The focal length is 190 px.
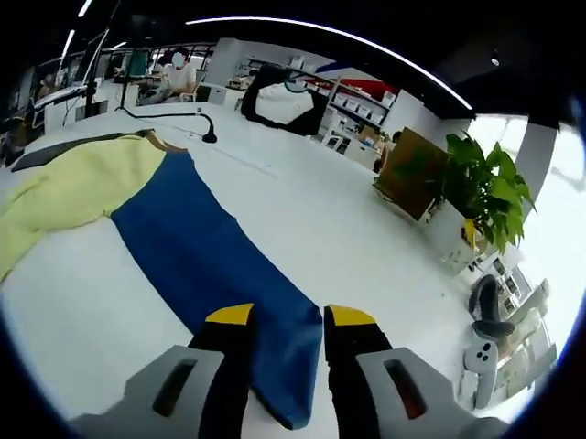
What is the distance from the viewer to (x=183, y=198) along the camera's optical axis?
0.22 meters

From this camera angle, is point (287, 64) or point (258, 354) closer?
point (258, 354)

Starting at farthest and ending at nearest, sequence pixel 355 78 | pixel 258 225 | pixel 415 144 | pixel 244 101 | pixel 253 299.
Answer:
pixel 355 78, pixel 244 101, pixel 415 144, pixel 258 225, pixel 253 299

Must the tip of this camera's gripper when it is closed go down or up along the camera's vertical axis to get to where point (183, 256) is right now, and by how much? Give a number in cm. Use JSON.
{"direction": "up", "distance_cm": 2.0}

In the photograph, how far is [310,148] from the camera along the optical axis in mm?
722

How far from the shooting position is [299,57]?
3.72m

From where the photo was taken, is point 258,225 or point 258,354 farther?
point 258,225

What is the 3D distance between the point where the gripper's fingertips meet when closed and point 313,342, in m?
0.05

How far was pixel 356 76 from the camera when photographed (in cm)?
377.9

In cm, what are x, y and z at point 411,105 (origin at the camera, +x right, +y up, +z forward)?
(301.9, 284.2, 353.2)

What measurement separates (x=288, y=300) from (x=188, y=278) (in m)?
0.09

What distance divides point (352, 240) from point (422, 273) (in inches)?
6.85

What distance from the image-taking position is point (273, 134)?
695 millimetres

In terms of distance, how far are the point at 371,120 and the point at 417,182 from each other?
173.35 inches

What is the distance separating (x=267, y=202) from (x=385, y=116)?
16.156 ft

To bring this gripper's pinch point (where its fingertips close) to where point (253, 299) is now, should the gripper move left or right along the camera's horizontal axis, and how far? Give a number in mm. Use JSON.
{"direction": "left", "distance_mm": 44}

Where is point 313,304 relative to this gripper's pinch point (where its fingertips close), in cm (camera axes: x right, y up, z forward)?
(1.0, -2.8, 4.7)

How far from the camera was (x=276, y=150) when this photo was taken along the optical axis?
20.99 inches

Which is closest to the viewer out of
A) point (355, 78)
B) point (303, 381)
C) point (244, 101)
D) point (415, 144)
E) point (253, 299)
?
point (303, 381)

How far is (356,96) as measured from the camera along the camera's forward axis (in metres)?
3.88

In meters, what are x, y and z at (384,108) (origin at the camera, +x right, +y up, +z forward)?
(2.282, 2.717, 3.788)

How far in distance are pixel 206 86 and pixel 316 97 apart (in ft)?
10.02

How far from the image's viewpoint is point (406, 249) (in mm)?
354

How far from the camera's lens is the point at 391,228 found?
408mm

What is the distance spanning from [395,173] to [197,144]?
0.60 m

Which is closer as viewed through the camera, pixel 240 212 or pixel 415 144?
pixel 240 212

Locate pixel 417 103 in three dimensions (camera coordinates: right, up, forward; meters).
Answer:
(3.206, 2.912, 3.454)
